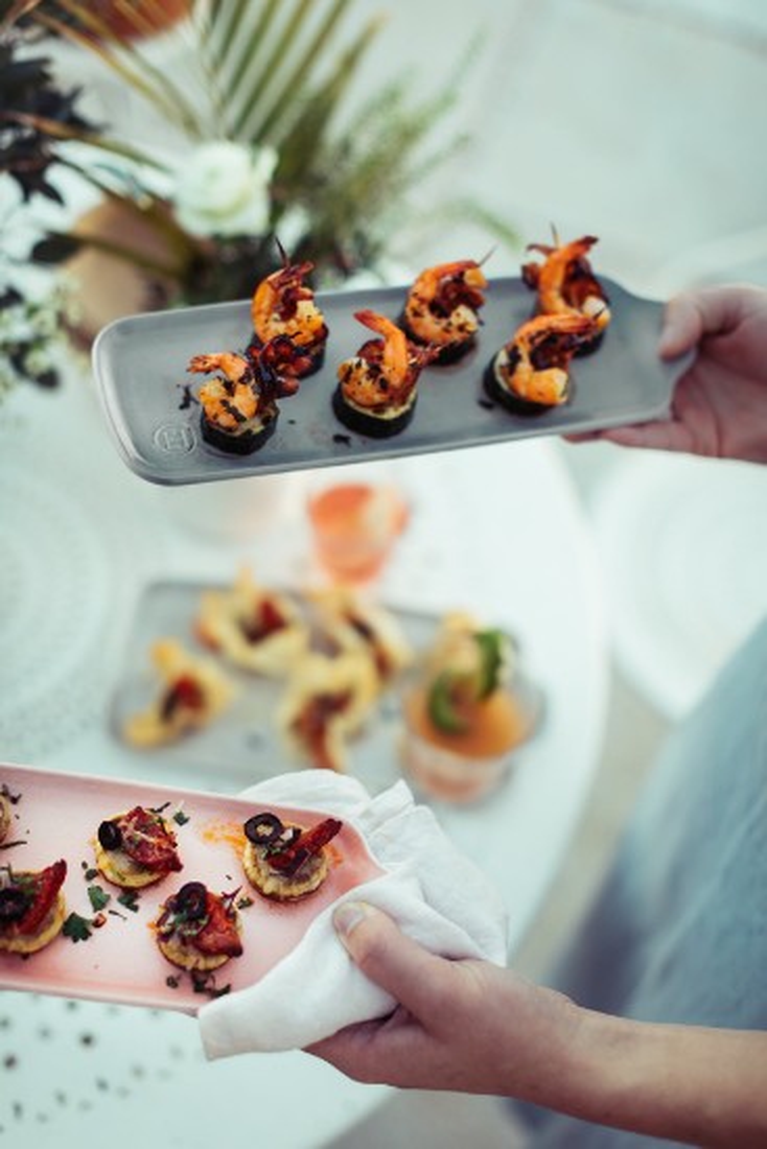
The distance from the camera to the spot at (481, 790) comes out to 115.6 centimetres.
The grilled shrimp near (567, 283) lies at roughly 105.6 centimetres from the camera.
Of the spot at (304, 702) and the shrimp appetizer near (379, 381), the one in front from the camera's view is the shrimp appetizer near (379, 381).
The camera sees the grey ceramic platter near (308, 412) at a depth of 98.5 centimetres.
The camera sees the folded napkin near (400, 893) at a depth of 87.3 centimetres.
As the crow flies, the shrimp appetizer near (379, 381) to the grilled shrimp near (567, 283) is 16.5 centimetres.
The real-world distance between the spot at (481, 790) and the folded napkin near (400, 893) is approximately 28.9 centimetres.
